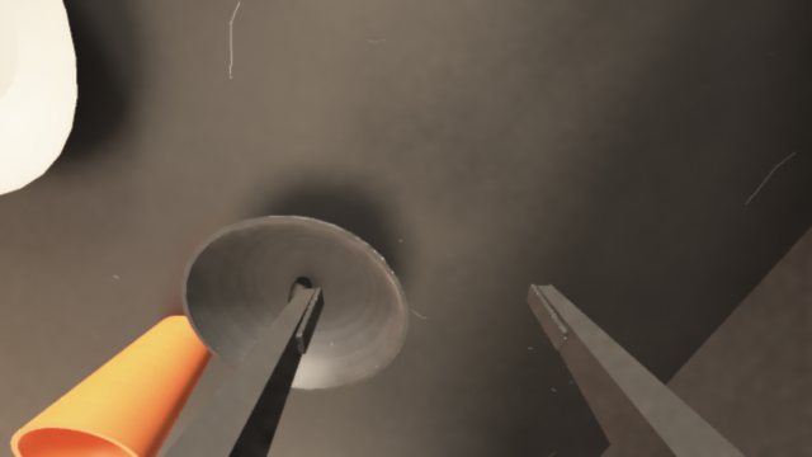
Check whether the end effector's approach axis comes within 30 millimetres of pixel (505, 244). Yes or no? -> no
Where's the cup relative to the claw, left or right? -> left
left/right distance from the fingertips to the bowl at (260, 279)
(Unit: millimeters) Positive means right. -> -113
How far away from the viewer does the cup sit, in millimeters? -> 166
